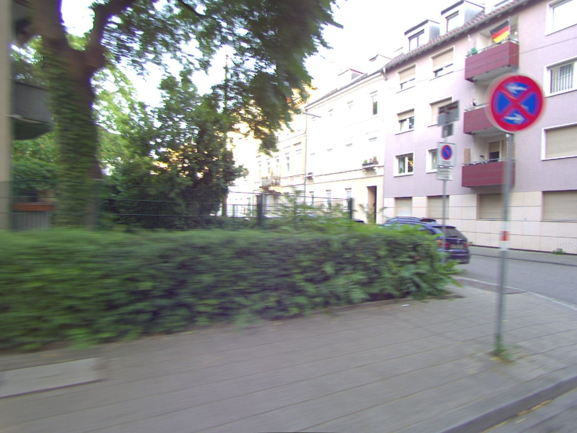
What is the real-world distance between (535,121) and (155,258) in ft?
14.1

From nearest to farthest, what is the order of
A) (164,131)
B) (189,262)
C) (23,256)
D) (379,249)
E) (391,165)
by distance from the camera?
(23,256) < (189,262) < (379,249) < (164,131) < (391,165)

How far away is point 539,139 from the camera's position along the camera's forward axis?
1626 cm

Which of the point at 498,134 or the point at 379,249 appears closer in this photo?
the point at 498,134

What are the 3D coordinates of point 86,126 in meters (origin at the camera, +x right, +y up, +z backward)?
(-3.39, 1.45, -6.08)

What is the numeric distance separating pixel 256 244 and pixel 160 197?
12546 millimetres

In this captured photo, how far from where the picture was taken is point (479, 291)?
6.94 meters

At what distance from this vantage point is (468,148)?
1932 cm

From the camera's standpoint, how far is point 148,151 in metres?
14.4

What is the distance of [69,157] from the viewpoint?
6009mm

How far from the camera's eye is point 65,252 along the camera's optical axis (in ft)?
12.0

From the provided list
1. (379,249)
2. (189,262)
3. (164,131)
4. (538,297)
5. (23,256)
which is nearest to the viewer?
(23,256)

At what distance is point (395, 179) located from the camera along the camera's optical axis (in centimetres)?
2404

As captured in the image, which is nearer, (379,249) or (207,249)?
(207,249)

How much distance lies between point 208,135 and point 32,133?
288 inches

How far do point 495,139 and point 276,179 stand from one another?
119 ft

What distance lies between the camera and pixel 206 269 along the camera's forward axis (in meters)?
4.31

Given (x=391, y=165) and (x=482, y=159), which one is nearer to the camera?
(x=482, y=159)

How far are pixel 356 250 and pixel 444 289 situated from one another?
2491mm

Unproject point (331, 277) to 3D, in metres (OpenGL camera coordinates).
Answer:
(0.66, -0.89, -5.38)

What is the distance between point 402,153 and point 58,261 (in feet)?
75.6

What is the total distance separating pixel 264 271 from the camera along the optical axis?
186 inches

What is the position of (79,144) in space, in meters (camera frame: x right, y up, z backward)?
(-3.47, 1.15, -6.05)
